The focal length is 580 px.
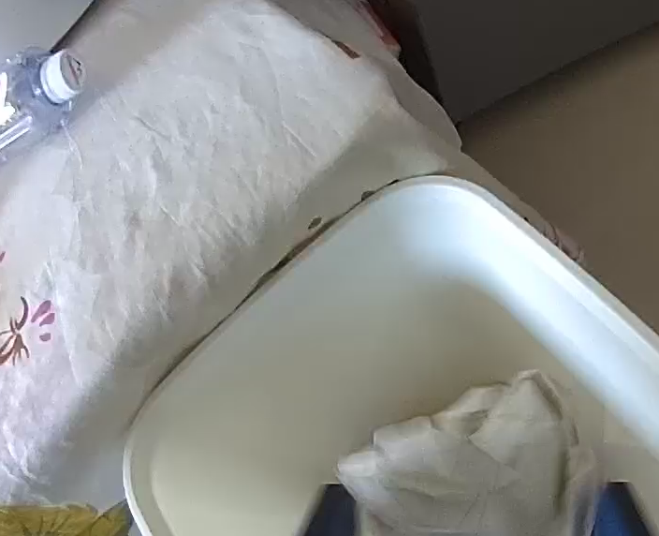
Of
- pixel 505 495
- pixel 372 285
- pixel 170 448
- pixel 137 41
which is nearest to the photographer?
pixel 505 495

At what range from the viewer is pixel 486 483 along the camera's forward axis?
125 millimetres

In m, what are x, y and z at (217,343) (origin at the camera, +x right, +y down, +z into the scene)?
(-0.052, 0.033, 0.261)

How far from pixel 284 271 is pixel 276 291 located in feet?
0.03

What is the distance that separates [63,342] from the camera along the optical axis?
24.5 cm

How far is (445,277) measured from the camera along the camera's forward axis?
0.32 meters

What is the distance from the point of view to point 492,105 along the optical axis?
0.61m

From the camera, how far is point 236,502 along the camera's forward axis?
31.6cm

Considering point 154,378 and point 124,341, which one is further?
point 154,378

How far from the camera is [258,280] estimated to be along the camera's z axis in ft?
0.85

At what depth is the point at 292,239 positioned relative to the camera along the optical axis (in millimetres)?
250

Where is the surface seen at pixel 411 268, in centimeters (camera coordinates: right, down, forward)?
(4.3, 0.0, 30.5)

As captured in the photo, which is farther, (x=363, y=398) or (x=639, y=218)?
(x=639, y=218)

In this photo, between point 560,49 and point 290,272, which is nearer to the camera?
point 290,272

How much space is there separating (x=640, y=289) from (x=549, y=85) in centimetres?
26.9

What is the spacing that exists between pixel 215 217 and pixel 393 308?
0.13 metres

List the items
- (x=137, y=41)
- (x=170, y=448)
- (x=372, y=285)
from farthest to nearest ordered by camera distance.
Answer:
(x=137, y=41)
(x=372, y=285)
(x=170, y=448)

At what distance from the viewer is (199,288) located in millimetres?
236

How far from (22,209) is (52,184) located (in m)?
0.03

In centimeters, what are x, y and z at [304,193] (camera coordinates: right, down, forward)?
(-1.1, -3.1, 23.7)

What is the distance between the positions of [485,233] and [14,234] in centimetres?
26.9

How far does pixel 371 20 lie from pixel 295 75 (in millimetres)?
263

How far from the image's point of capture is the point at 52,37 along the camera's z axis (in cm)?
40.6
